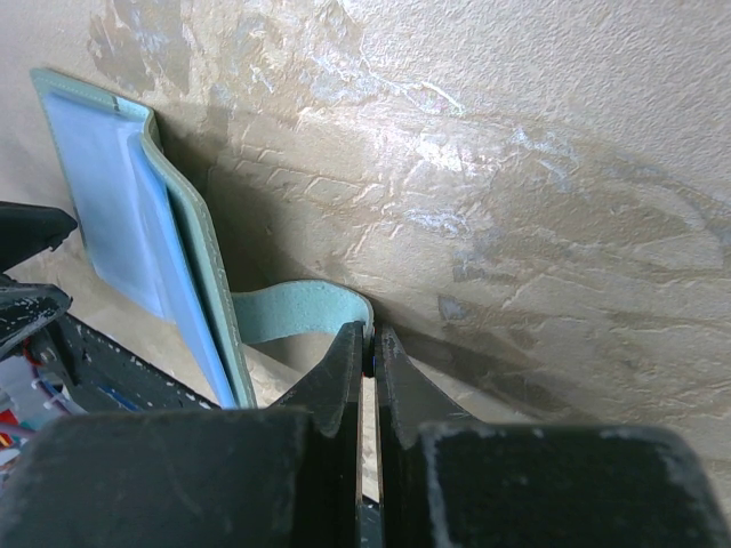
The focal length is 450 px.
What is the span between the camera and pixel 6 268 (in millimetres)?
219

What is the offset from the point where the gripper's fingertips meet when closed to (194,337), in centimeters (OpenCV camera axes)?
(-6.0, 0.1, 0.3)

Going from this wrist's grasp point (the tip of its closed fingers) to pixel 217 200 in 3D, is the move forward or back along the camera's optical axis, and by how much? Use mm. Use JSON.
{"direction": "forward", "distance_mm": 19}

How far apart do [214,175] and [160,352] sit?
15.4 cm

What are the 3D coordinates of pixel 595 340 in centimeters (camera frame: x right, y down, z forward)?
(5.4, 1.5, 11.0)

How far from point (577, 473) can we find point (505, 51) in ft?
0.28

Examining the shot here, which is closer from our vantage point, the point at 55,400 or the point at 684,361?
the point at 684,361

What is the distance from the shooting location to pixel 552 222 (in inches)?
4.03

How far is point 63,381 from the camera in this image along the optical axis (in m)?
0.41

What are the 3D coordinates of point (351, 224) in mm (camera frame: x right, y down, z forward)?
(-7, -17, 137)

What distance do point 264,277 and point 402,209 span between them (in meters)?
0.07

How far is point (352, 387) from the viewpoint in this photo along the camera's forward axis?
92 millimetres

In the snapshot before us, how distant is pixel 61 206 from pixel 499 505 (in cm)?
29.7

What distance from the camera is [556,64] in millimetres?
87

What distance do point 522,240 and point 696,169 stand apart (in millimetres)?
37

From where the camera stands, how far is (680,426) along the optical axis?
0.354 ft

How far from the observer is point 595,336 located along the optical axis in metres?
0.11

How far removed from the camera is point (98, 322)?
31.0 centimetres

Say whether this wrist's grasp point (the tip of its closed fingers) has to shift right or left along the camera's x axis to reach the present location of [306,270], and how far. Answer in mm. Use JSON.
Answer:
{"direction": "left", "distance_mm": 22}

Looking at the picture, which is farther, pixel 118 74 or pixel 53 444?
pixel 118 74

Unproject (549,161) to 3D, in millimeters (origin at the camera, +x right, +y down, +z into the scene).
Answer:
(38, -26, 96)

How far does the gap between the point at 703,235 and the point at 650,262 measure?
0.01m

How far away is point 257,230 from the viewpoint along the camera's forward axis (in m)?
0.16

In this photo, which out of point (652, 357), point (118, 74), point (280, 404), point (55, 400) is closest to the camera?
point (280, 404)

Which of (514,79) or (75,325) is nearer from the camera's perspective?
(514,79)

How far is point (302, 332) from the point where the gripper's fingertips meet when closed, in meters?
0.04

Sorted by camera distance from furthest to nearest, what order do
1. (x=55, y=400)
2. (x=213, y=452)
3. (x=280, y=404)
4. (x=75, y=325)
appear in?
1. (x=55, y=400)
2. (x=75, y=325)
3. (x=280, y=404)
4. (x=213, y=452)
